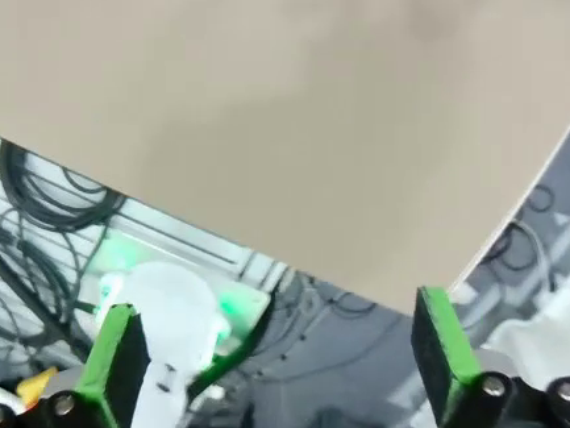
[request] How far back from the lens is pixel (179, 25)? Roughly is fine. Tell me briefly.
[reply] Somewhere near 34cm.
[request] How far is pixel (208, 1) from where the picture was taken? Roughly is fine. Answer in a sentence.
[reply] The depth is 33cm.
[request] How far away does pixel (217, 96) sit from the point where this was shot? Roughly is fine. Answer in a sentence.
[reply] It's about 36cm away.
